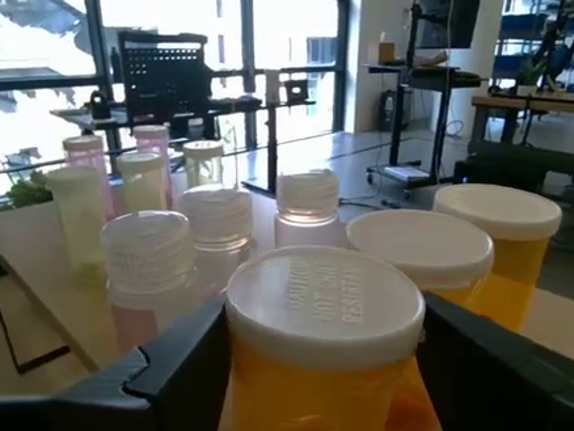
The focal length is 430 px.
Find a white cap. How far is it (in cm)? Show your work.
Pixel: (324, 305)
Endpoints: (228, 302), (424, 313)
Span in pixels = sqrt((424 - 228)^2 + (313 - 302)^2) = 196 px
Actual span ≈ 4.2 cm
Depth = focal length * actual span / span in pixels = 430 * 4.2 / 196 = 9.2 cm
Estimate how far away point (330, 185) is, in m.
0.206
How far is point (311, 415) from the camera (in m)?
0.089
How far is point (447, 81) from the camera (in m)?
2.942
